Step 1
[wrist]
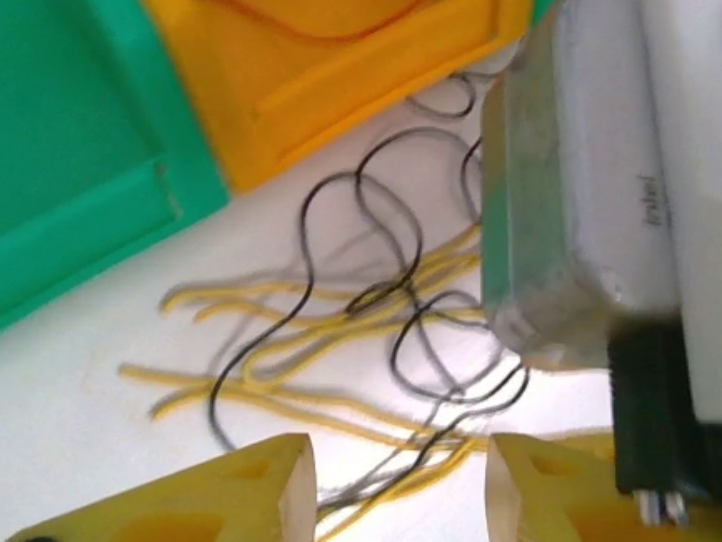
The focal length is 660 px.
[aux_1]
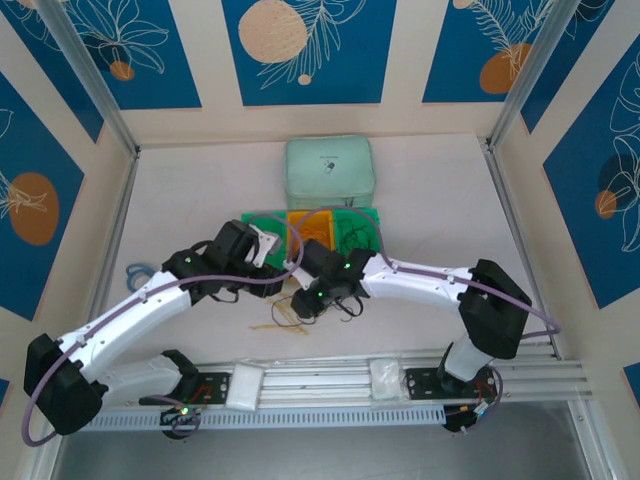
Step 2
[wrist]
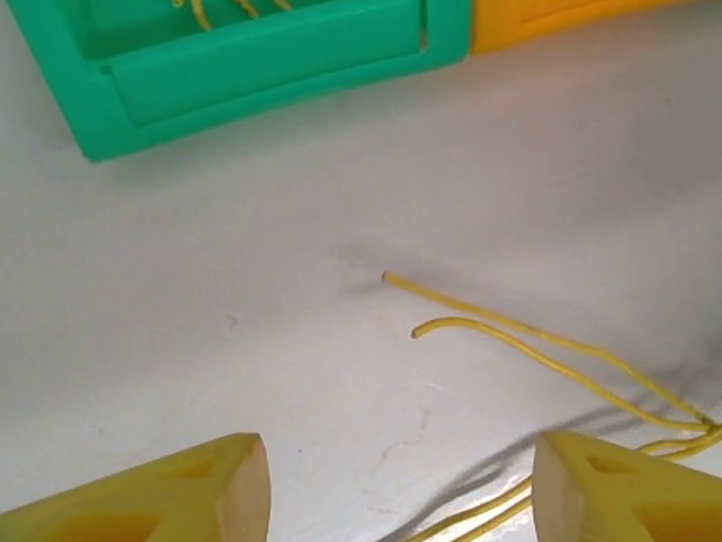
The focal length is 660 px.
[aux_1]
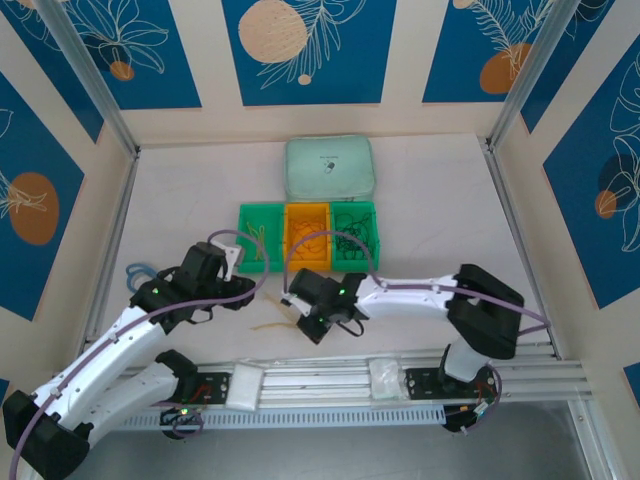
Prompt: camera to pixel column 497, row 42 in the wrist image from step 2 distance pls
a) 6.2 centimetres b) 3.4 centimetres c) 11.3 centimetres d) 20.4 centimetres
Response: d

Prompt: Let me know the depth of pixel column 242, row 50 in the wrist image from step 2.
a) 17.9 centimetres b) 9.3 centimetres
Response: a

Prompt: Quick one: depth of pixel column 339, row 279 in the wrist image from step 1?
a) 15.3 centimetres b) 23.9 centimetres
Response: b

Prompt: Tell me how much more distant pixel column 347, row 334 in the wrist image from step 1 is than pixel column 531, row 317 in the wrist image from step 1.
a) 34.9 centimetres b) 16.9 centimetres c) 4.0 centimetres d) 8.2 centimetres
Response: b

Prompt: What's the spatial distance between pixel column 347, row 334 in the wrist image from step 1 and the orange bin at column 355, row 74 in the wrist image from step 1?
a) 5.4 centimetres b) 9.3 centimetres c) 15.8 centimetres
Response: b

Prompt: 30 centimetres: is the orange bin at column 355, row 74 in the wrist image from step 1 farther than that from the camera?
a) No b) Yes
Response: a

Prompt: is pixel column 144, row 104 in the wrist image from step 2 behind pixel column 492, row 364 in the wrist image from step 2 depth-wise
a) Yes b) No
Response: b

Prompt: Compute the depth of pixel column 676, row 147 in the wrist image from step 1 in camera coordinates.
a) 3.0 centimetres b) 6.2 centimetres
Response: b

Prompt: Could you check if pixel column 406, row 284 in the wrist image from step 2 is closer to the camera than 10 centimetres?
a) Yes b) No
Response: b

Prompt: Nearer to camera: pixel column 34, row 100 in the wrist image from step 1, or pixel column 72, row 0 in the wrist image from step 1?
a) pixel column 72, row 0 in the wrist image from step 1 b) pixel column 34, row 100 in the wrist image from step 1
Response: a

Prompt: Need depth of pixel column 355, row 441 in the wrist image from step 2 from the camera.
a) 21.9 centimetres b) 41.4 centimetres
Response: a

